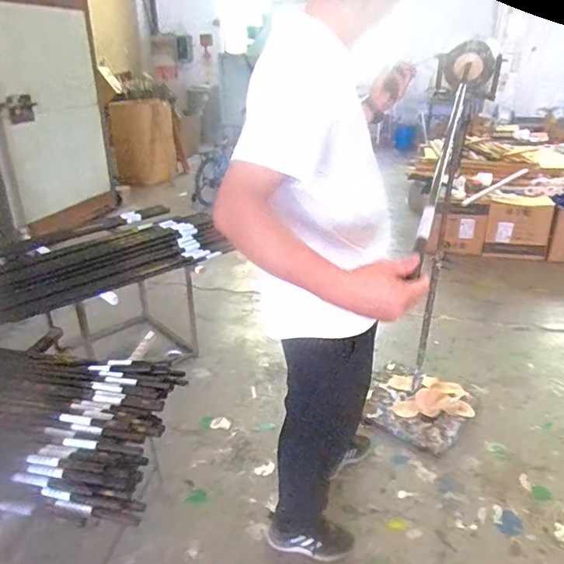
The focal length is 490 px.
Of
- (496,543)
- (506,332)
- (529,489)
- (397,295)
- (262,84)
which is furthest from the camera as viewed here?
(506,332)

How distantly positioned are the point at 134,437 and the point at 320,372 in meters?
0.47

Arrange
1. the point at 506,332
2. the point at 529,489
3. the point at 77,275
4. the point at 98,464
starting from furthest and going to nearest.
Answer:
the point at 506,332 → the point at 77,275 → the point at 529,489 → the point at 98,464

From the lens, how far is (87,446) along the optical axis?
1.15m

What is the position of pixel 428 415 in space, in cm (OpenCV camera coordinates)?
(58.7, 53.4, 194.9)

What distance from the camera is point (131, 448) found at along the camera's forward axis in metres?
1.14

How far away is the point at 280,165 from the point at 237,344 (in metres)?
1.76

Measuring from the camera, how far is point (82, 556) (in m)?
1.45

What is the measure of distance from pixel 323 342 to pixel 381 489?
806mm

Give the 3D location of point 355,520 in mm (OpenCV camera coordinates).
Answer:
(243, 788, 1609)

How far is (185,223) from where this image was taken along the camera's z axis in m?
2.28

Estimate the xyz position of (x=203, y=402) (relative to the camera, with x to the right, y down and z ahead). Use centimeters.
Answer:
(-33.7, 52.1, 209.7)

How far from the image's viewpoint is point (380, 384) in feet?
7.02

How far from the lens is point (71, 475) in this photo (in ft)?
3.52

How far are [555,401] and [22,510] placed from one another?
2.03 m

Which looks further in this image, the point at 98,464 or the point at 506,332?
the point at 506,332

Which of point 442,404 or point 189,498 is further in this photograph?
point 442,404

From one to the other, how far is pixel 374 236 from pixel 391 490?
1.09m

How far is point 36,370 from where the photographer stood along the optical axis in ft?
4.61

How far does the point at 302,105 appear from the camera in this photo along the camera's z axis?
2.879 feet

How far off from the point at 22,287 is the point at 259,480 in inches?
44.56

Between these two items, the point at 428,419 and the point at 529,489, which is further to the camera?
the point at 428,419

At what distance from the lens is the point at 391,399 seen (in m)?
2.04
